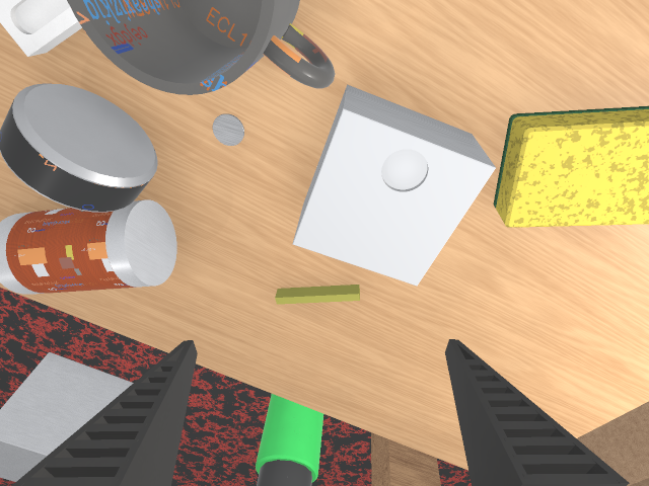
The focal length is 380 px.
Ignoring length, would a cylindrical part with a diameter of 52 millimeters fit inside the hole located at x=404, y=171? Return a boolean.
false
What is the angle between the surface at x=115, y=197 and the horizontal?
approx. 56°
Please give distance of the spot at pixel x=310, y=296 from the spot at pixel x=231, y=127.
approx. 162 millimeters
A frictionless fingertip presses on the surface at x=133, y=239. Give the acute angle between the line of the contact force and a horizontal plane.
approx. 0°
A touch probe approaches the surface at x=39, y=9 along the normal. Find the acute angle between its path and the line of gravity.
approx. 0°
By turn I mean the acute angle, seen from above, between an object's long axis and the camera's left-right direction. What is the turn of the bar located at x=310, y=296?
approx. 8°
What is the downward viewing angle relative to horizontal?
approx. 55°
